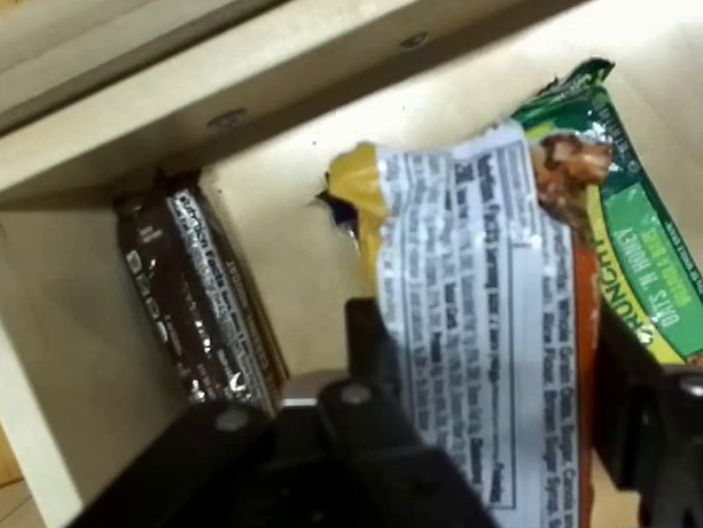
What is the Euclidean distance between the spot at (329,127) and the spot at (287,122)? I need it in inches.
0.6
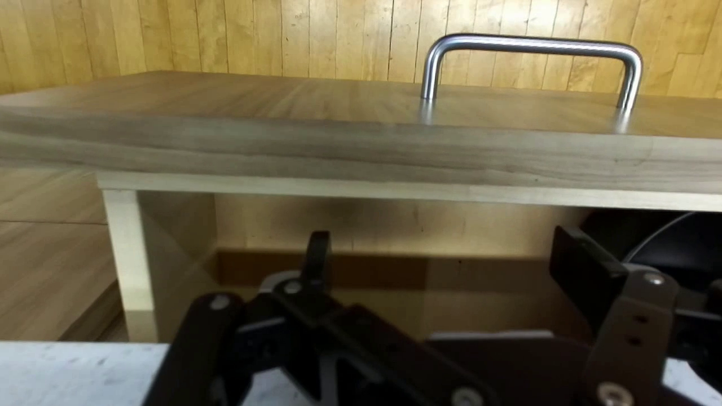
What is the Euclidean distance between the spot at (507,197) and the spot at (230,299)? I need it in inches.
3.4
